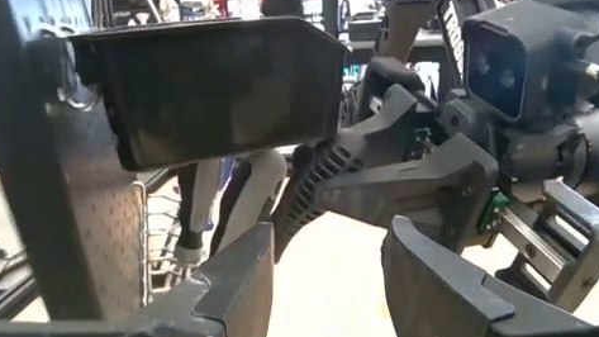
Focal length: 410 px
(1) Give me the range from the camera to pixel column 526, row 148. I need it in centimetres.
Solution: 20.4 cm.
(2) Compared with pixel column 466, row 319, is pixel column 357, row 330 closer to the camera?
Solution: Nope
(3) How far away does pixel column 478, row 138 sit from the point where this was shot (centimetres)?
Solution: About 21.3 cm.
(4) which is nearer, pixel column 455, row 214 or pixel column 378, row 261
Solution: Pixel column 455, row 214 is closest.
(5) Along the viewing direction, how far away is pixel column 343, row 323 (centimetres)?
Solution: Depth: 40.9 cm.
